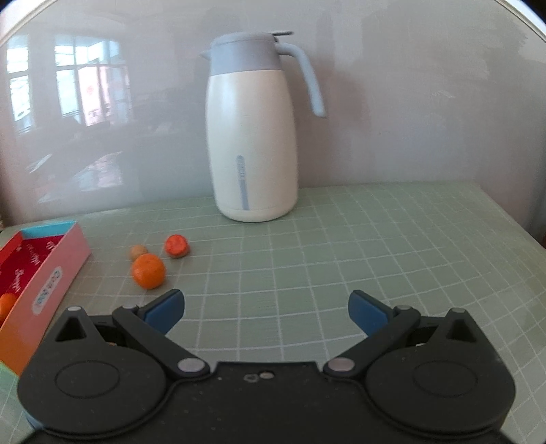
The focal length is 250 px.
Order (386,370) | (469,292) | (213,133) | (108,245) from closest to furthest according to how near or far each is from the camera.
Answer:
(386,370) < (469,292) < (213,133) < (108,245)

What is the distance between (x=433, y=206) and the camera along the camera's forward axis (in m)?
0.374

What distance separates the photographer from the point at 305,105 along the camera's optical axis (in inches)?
15.64

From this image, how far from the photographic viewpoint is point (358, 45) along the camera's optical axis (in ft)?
1.102

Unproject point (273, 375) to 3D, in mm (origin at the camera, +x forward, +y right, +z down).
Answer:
(54, 1, 34)

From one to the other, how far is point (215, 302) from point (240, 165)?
6.75 inches

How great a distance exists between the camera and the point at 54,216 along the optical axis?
1.589ft

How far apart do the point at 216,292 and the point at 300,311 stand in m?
0.089

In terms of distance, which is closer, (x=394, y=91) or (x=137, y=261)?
(x=137, y=261)

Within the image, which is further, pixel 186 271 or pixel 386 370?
pixel 186 271

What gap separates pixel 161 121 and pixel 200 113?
7.4 centimetres

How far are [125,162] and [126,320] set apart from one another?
46.2 cm

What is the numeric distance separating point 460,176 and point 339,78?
14.39 inches

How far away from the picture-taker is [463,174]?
457mm

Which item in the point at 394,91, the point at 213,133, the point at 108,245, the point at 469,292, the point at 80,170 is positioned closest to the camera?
the point at 469,292

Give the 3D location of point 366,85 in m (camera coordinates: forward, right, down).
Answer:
(0.376, 0.176, -0.261)

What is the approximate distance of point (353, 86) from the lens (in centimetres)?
37.7

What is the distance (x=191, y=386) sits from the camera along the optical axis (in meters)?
0.049

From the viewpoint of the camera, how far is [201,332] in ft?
0.705

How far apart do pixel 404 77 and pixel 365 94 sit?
0.308ft

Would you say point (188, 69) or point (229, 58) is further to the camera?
point (188, 69)

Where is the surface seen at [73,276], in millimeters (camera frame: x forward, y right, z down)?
(274, -269, 61)

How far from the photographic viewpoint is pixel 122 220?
40.6 cm
